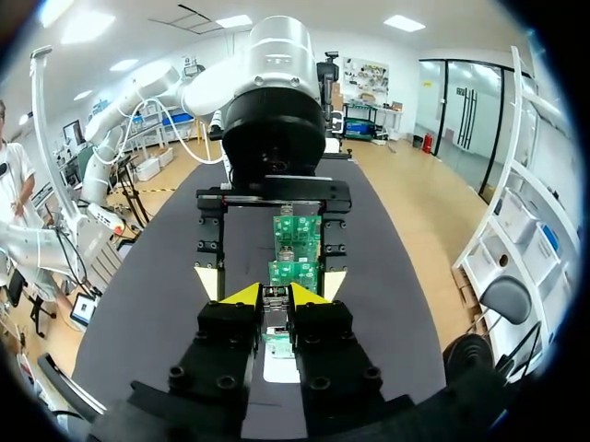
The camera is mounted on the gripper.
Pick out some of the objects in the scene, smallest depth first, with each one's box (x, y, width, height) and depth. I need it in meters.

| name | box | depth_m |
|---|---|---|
| green circuit board | [269, 262, 49, 31] | 0.204 |
| green circuit board | [274, 215, 47, 47] | 0.268 |
| white storage bin | [136, 157, 24, 24] | 2.552 |
| white storage bin | [158, 147, 15, 22] | 2.954 |
| red fire extinguisher | [422, 134, 11, 20] | 3.088 |
| white storage bin | [144, 135, 15, 10] | 3.788 |

